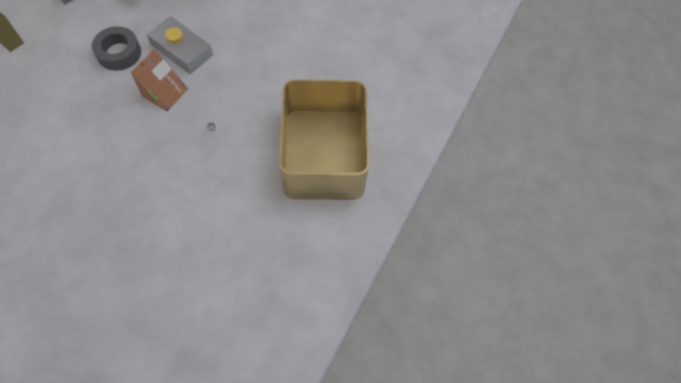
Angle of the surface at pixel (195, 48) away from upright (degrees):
89 deg
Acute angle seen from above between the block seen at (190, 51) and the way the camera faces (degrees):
55 deg
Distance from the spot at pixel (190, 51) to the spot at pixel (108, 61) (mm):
99 millimetres
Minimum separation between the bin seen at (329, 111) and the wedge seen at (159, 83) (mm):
127 millimetres
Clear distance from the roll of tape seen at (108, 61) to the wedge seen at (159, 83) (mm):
41 millimetres
